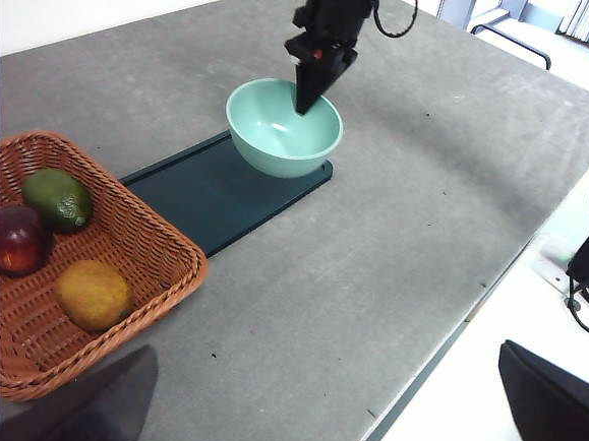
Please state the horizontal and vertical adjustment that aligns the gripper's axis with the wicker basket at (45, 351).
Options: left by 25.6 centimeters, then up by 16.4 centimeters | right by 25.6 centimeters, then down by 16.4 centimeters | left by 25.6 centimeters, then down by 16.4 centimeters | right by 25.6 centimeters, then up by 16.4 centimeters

left by 25.6 centimeters, then down by 16.4 centimeters

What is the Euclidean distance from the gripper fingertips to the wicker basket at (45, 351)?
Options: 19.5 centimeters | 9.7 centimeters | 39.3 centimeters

39.3 centimeters

